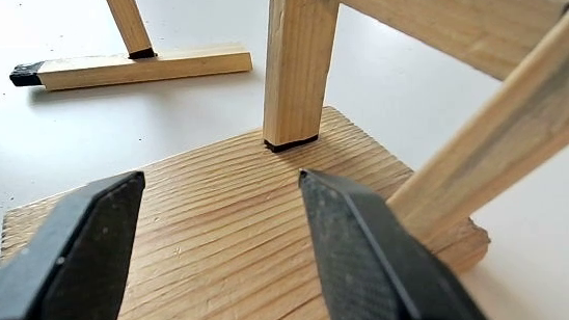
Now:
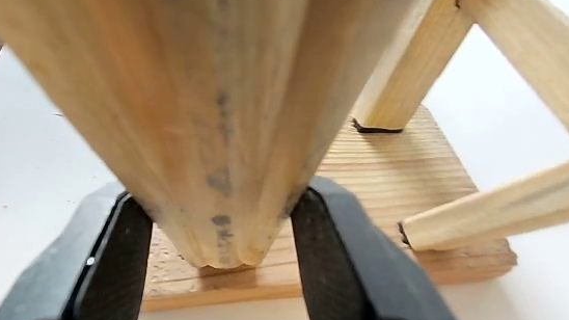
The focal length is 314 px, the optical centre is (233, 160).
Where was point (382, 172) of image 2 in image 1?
hidden
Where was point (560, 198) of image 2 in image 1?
[505, 149]
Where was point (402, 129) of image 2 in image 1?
[316, 135]
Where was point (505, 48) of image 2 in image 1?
[372, 11]
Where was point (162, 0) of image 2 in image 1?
out of view
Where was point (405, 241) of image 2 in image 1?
hidden
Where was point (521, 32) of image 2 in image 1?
out of view
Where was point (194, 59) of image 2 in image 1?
out of view
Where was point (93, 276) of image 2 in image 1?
on the gripper
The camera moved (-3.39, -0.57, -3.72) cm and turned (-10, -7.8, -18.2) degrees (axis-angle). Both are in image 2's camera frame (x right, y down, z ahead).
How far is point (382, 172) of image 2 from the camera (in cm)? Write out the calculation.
In image 1: hidden, so can't triangulate
Estimated depth: about 21.3 cm
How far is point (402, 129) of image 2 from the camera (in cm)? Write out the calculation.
In image 1: (316, 135)
Lens distortion: small
Corrected for the turn = (316, 135) rotated by (10, 7.8, 18.2) degrees = (379, 113)
Parallax in x = 379 - 402 = -23 px
Pixels from centre = 379 - 233 = 146 px
Depth = (focal length * move right - pixels from centre * move ahead) / parallax = (314 * (-3.39) - 146 * (-3.72)) / (-23) = (-1064.46 - (-543.12)) / (-23) = -521.34 / (-23) = 22.7 cm
